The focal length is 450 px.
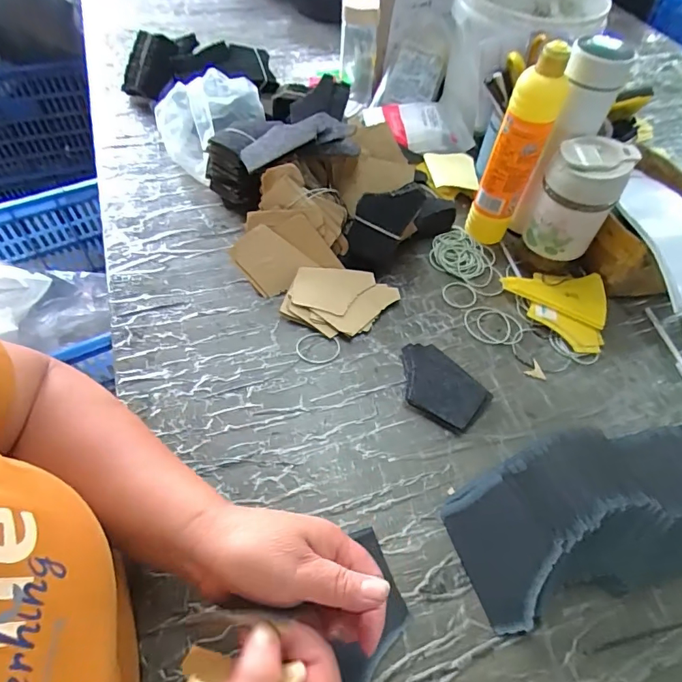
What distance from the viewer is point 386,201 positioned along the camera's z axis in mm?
533

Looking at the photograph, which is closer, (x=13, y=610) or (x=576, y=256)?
(x=13, y=610)

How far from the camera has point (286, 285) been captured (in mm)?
546

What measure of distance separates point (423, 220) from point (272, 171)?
0.653 feet

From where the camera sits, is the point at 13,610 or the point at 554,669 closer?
the point at 13,610

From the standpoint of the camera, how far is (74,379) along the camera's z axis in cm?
35.8

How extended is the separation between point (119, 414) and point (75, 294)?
58.0cm

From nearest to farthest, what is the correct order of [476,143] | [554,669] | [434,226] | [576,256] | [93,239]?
1. [554,669]
2. [576,256]
3. [434,226]
4. [476,143]
5. [93,239]

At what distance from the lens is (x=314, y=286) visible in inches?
20.81

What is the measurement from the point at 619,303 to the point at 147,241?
600mm

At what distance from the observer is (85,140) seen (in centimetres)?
130.8

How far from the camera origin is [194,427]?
43.8 centimetres

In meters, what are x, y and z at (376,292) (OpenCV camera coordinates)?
(0.043, -0.058, 0.542)

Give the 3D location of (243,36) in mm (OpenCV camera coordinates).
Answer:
(-208, -653, 979)

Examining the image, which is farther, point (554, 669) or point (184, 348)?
point (184, 348)

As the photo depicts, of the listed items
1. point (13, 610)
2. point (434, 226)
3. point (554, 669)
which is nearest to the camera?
point (13, 610)

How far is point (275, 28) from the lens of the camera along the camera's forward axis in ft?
3.19

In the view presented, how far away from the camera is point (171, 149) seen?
2.240 feet

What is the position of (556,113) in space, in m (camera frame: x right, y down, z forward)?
(0.234, -0.247, 0.491)

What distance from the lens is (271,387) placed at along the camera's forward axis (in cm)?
47.1

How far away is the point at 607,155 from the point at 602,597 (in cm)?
43.3

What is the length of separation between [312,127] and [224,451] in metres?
0.39

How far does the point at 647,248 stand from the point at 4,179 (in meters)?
1.59
